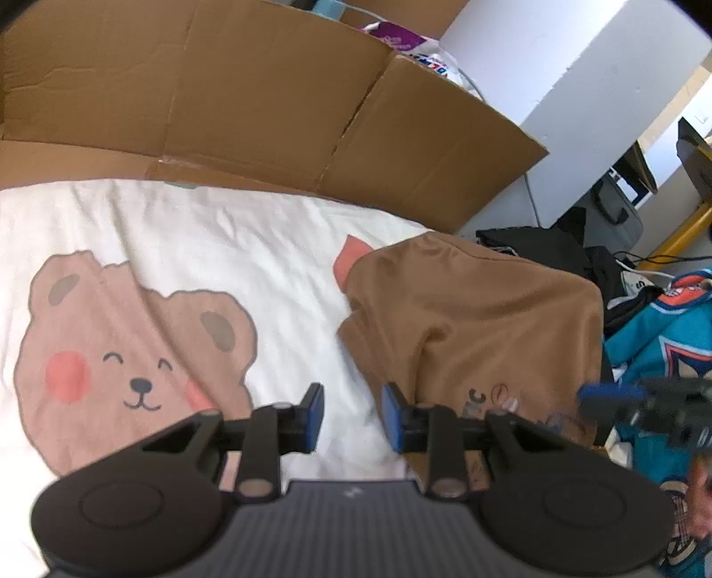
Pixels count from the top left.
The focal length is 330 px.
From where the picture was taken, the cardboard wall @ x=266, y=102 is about 31.9 centimetres away.
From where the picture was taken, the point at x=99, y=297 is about 20.3 centimetres away.
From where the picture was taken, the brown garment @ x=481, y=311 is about 34.0 centimetres away.
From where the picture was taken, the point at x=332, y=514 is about 5.0 centimetres away.
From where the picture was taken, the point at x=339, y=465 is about 23.1 centimetres away.
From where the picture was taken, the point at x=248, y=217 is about 33.7 centimetres away.
